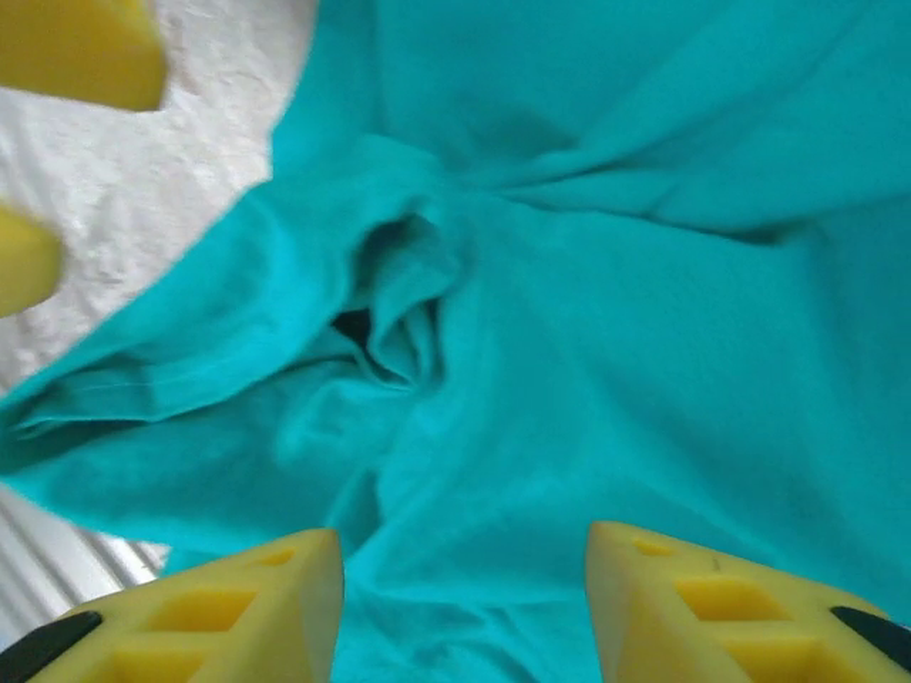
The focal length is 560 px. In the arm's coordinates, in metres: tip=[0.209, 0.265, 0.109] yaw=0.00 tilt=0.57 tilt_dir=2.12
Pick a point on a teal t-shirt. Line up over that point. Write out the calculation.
Teal t-shirt: pixel (564, 271)
Spot straight below the gripper: (530, 481)
Gap right in the picture ≈ 0.010 m
Gap up in the picture ≈ 0.056 m
Picture right, in the arm's axes = (cos(yaw), sin(yaw)) = (cos(0.00), sin(0.00)) = (1.000, 0.000)
Picture up, in the arm's axes = (-sin(yaw), cos(yaw)) = (0.000, 1.000)
Move = gap right * picture right + gap up * picture up = 0.010 * (1.000, 0.000) + 0.056 * (0.000, 1.000) = (0.010, 0.056) m
Target = tip + move = (0.209, 0.265) + (0.010, 0.056) = (0.219, 0.321) m
Distance to move = sqrt(0.010^2 + 0.056^2) = 0.057 m
Lined up already (within 0.02 m)? 0.057 >= 0.02, so no
